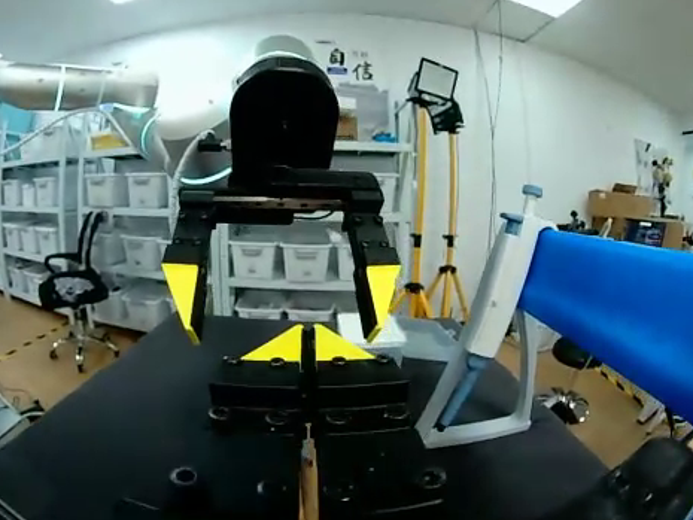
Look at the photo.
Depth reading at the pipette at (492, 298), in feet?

~0.8 feet.

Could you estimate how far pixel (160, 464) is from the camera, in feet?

~0.8 feet.

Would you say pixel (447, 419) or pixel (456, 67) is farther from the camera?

Pixel (456, 67).

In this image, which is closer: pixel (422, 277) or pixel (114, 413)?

Pixel (114, 413).

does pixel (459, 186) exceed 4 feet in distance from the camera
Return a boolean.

True

